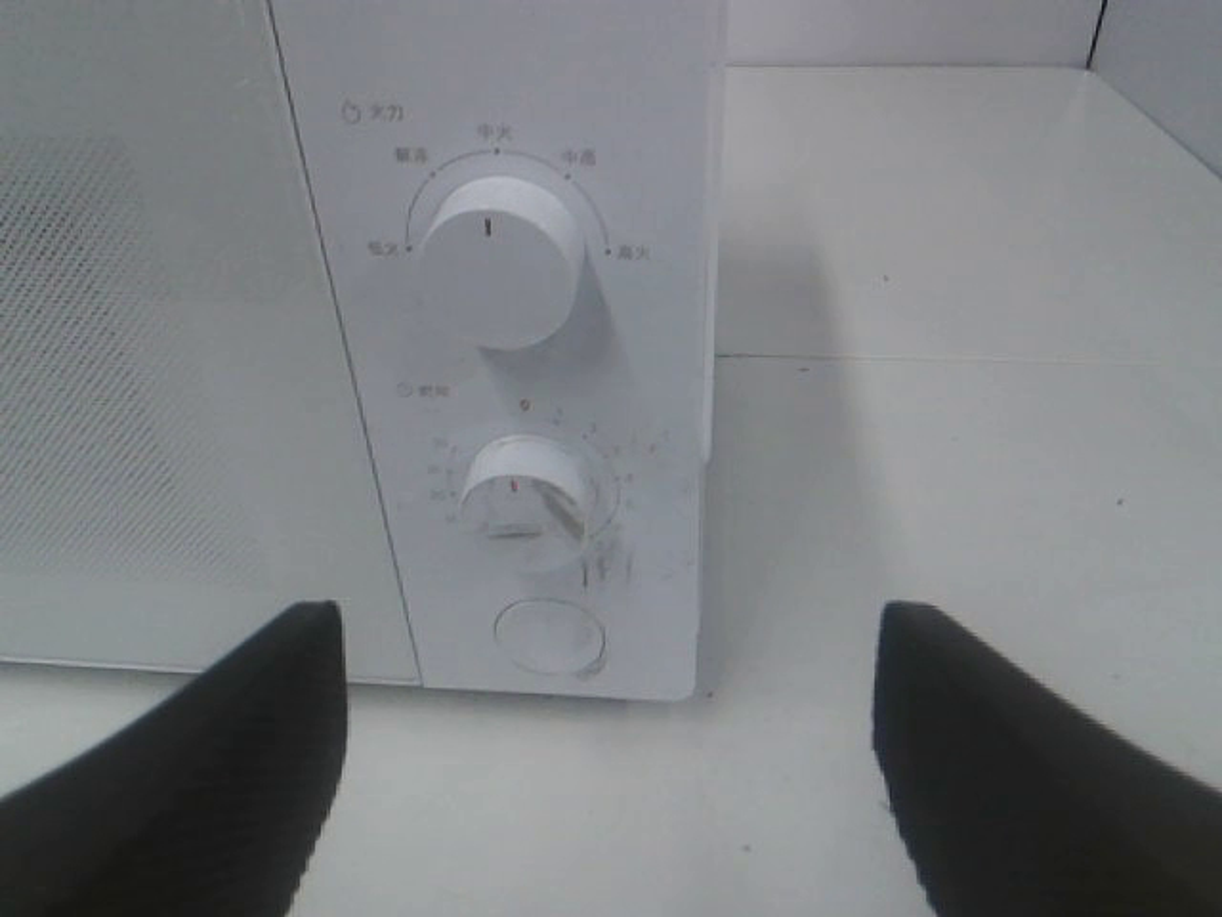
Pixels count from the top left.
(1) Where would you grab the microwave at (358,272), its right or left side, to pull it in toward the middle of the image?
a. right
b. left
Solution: a.
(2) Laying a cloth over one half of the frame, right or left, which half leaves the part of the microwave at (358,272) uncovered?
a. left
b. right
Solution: b.
